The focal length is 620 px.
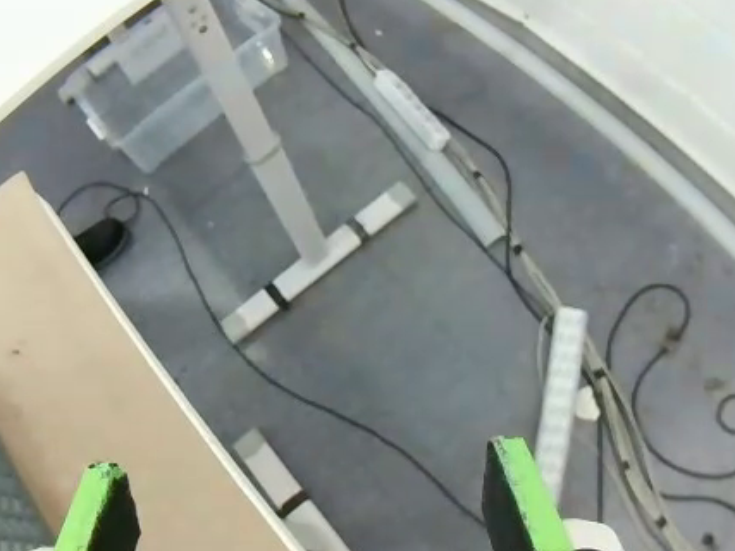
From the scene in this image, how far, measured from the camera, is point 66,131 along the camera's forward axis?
1689 millimetres

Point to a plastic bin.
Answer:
[176,90]

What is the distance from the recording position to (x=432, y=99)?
4.931 feet

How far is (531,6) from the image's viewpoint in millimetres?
1385

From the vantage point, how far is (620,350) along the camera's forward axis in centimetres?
119.9

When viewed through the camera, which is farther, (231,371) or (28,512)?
(231,371)

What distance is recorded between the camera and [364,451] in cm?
121.1

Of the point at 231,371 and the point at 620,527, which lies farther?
the point at 231,371

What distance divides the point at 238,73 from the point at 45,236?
0.456 m

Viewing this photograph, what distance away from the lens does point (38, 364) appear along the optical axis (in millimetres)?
366

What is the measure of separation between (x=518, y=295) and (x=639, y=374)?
0.300m

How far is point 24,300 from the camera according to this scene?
1.270ft

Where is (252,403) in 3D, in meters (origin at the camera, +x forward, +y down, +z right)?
(1.286, 0.268, -0.241)

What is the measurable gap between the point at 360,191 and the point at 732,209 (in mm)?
844

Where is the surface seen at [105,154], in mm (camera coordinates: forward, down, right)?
(1622, -348, -719)

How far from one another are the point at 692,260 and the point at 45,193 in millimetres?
1664

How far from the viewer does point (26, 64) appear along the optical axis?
49.3 centimetres

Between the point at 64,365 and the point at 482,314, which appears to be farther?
the point at 482,314
